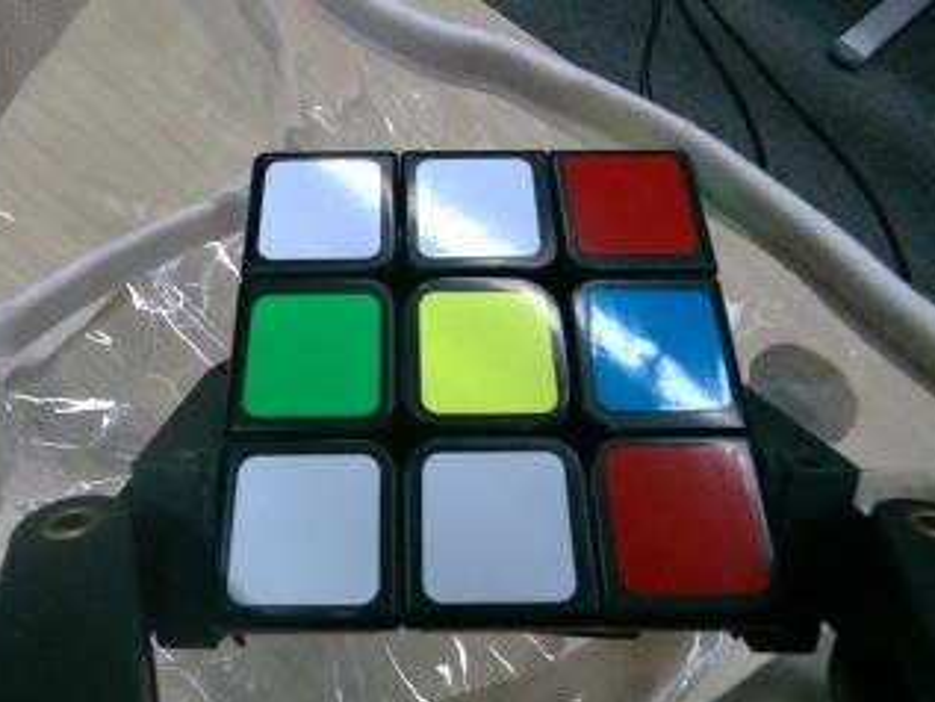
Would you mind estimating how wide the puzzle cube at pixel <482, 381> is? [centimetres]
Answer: 5.9 centimetres.
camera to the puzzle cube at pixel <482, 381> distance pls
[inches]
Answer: 2.9 inches.
